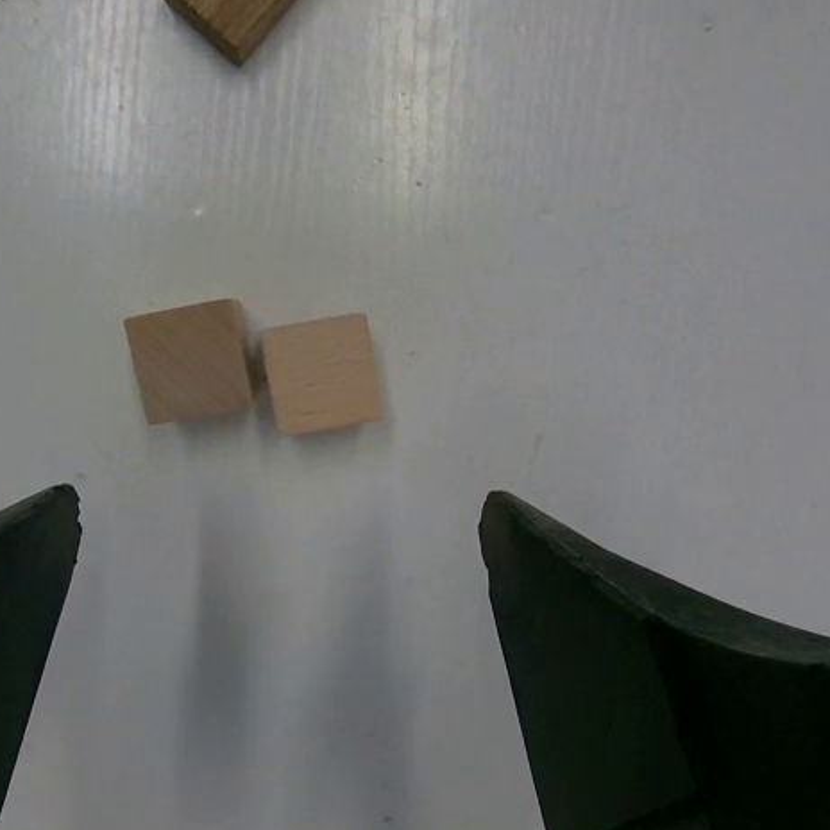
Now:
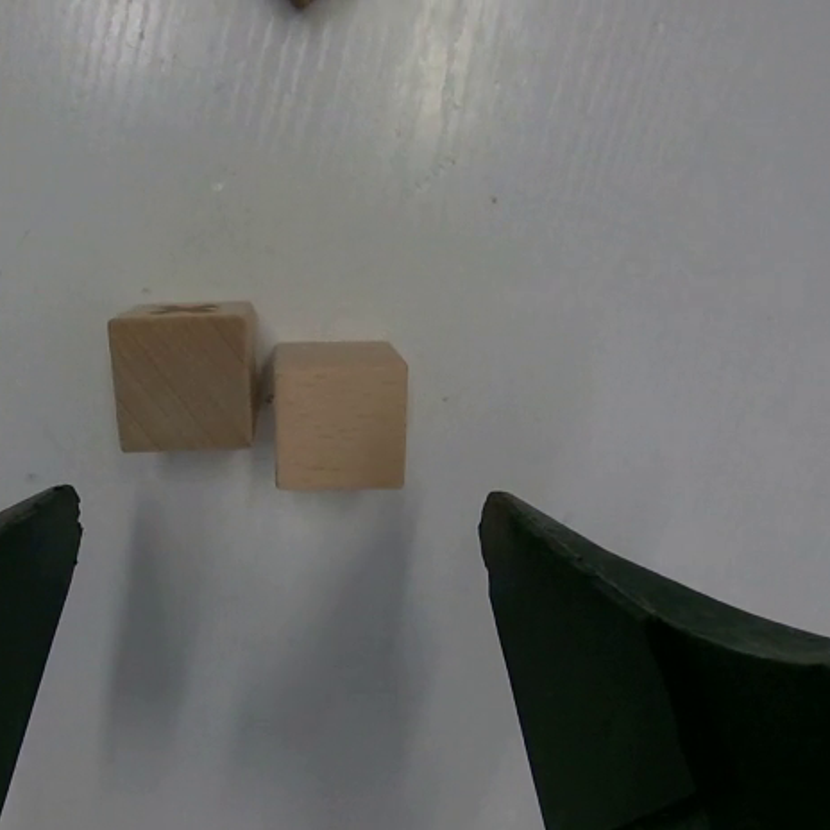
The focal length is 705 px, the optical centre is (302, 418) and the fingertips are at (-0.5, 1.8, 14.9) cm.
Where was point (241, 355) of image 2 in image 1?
[232, 329]
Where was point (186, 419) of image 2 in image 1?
[197, 389]
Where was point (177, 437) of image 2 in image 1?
[192, 405]
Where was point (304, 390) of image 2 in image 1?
[287, 349]
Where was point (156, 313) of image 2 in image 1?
[161, 312]
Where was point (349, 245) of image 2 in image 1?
[312, 241]
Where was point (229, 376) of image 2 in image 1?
[225, 348]
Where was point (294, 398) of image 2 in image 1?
[279, 356]
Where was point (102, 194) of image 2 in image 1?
[107, 232]
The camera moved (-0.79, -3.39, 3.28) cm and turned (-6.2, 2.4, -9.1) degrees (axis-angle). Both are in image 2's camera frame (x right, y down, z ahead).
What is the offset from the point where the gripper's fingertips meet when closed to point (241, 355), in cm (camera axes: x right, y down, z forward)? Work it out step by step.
Same point in image 1: (232, 329)
Lens distortion: small
Without the rotation = (232, 329) rotated by (6.2, -2.4, 9.1) degrees = (222, 237)
Disparity in y = 237 − 355 = -118 px
Pixels from centre = 237 − 418 = -181 px
Depth = (focal length × move down − pixels from centre × move ahead) ÷ disparity = (705 × (-3.39) − (-181) × 3.28) ÷ (-118) = (-2389.95 − (-593.68)) ÷ (-118) = -1796.27 ÷ (-118) = 15.2 cm
Right of the camera = (x − centre x) × depth ÷ focal length = (241 − 302) × 15.2 ÷ 705 = -1.3 cm
Down from the camera = (y − centre y) × depth ÷ focal length = (355 − 418) × 15.2 ÷ 705 = -1.4 cm
Offset = (right, down, depth) − fingertips = (-1.3, -1.4, 15.2) − (-0.5, 1.8, 14.9) = (-0.8, -3.2, 0.3) cm
Would closing now pinch that exact spot? no
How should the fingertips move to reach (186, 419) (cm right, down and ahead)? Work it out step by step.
Same point in image 1: (197, 389)
Lens distortion: small
Without the rotation = (197, 389) rotated by (6.2, -2.4, 9.1) degrees = (177, 293)
Disparity in y = 293 − 419 = -126 px
Pixels from centre = 293 − 418 = -125 px
Depth = (focal length × move down − pixels from centre × move ahead) ÷ disparity = (705 × (-3.39) − (-125) × 3.28) ÷ (-126) = (-2389.95 − (-410)) ÷ (-126) = -1979.95 ÷ (-126) = 15.7 cm
Right of the camera = (x − centre x) × depth ÷ focal length = (186 − 302) × 15.7 ÷ 705 = -2.6 cm
Down from the camera = (y − centre y) × depth ÷ focal length = (419 − 418) × 15.7 ÷ 705 = 0.0 cm
Offset = (right, down, depth) − fingertips = (-2.6, 0.0, 15.7) − (-0.5, 1.8, 14.9) = (-2.1, -1.8, 0.8) cm
Would closing now pinch that exact spot? no
